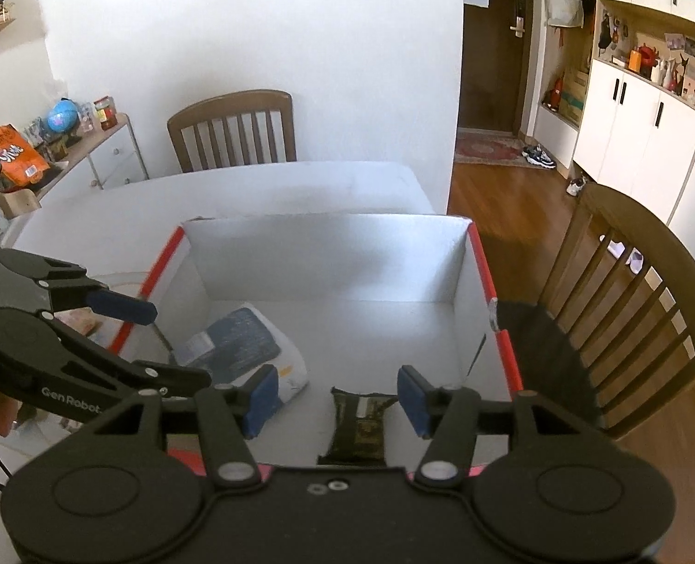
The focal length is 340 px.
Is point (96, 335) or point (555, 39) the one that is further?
point (555, 39)

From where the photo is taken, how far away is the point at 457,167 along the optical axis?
2225mm

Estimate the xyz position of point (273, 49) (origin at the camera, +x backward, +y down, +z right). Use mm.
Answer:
(-971, -803, -249)

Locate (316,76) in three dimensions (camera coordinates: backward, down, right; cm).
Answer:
(-105.1, -72.1, -10.5)

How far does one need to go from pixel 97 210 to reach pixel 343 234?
0.599m

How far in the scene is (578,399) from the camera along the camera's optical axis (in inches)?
22.68

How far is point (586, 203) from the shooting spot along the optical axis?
1.870 feet

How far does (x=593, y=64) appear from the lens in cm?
145.6

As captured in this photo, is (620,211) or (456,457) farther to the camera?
(620,211)

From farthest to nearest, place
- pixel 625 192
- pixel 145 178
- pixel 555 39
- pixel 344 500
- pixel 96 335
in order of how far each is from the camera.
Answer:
pixel 555 39
pixel 625 192
pixel 145 178
pixel 96 335
pixel 344 500

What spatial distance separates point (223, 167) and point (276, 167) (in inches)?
29.15

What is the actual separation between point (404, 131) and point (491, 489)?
1.323 metres

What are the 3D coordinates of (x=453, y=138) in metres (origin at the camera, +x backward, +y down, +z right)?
(-1.226, -0.562, 0.415)

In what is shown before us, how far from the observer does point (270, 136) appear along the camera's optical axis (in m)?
1.172

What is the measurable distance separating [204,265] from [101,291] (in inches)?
5.89

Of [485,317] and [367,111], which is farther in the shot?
[367,111]

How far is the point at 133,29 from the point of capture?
822mm

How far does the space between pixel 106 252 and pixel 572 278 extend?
1.808 metres

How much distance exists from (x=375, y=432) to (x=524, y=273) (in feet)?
4.920

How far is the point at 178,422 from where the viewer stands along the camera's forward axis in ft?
0.255

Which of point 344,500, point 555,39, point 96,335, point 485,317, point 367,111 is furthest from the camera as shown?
point 555,39

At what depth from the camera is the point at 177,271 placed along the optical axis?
0.301 m

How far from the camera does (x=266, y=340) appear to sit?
284 millimetres
